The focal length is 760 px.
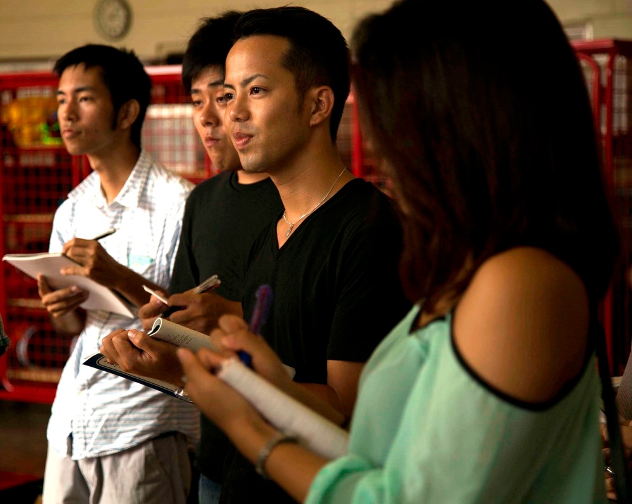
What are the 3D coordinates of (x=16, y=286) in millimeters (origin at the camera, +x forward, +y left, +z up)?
(4645, 1838, -210)

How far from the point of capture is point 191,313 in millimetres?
1621

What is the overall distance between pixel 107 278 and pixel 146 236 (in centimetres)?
25

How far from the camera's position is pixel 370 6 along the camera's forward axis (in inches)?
308

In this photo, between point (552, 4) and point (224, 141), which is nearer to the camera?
point (224, 141)

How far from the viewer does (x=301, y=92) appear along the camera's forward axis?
162cm

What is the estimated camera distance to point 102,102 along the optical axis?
275 cm

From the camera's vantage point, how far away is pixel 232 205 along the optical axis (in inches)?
84.0

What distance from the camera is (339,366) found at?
1338 mm

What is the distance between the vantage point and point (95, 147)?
2.68 meters

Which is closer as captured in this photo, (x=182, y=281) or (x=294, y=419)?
(x=294, y=419)

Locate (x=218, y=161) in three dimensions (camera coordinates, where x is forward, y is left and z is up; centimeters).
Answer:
(224, 29, 27)

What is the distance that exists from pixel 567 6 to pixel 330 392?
700cm

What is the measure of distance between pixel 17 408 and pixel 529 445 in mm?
4980

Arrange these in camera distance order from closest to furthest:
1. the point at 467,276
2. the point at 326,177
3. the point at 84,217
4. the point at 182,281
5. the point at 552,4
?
the point at 467,276 → the point at 326,177 → the point at 182,281 → the point at 84,217 → the point at 552,4

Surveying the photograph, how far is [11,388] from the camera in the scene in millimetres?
4570

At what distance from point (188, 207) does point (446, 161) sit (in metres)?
1.49

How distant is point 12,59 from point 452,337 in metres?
9.63

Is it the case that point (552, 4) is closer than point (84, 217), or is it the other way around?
point (84, 217)

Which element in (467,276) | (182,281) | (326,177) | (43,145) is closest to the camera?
(467,276)

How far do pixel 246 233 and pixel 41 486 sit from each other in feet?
6.07

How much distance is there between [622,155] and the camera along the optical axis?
11.6 ft

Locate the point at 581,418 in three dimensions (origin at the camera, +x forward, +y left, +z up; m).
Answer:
(0.91, -0.32, -0.20)
